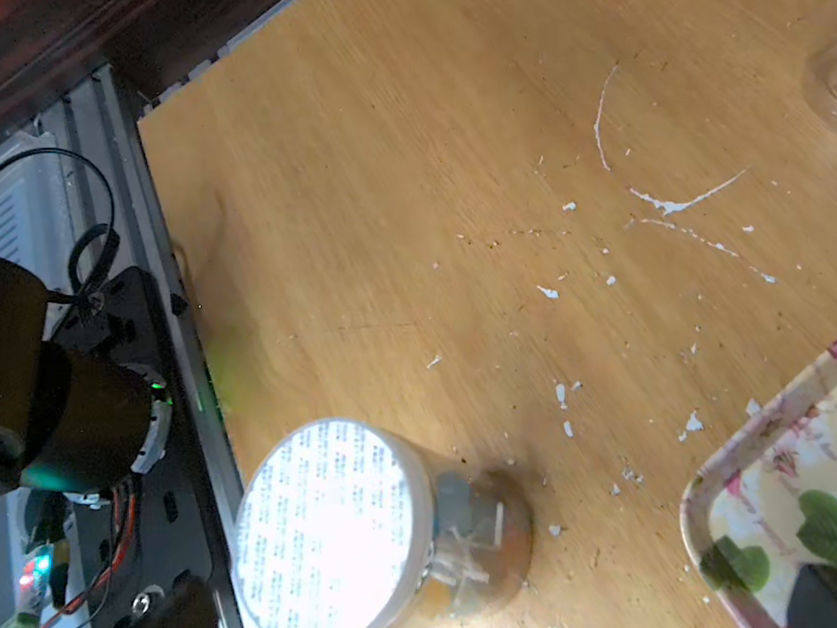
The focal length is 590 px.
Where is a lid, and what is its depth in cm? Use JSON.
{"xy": [337, 508], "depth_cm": 15.8}
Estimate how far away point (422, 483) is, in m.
0.17
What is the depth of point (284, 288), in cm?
34.8
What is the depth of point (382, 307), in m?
0.32
